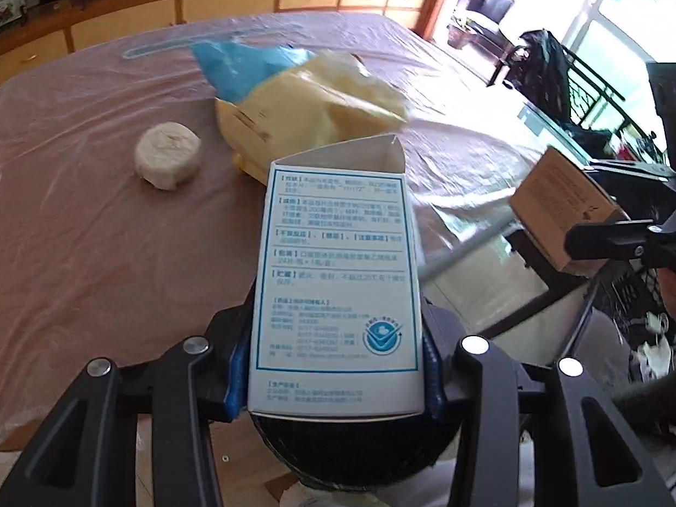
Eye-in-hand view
Am I right that the small carton at (337, 310) is wider than 0.02 m? yes
The yellow bag at (329, 99) to the small carton at (337, 310), how far? 0.146 m
